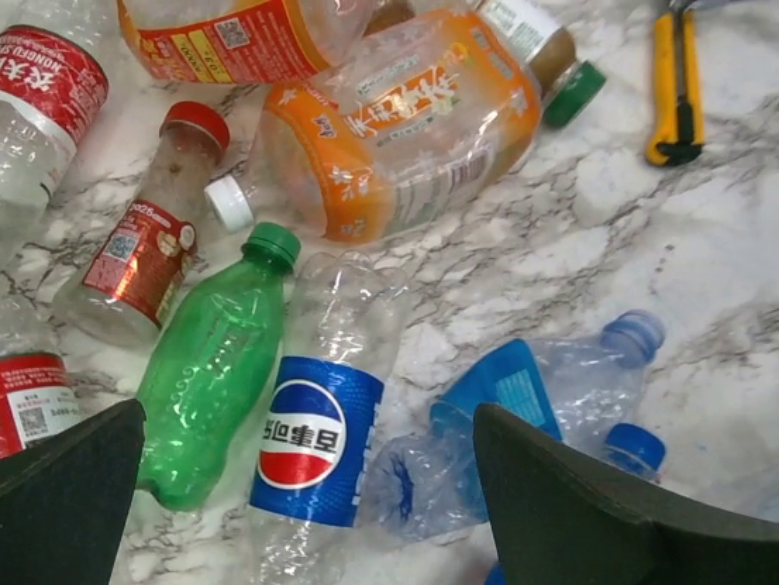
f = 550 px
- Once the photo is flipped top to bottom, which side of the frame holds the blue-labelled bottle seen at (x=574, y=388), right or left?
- Right
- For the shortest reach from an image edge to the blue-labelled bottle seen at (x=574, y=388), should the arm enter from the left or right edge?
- Right
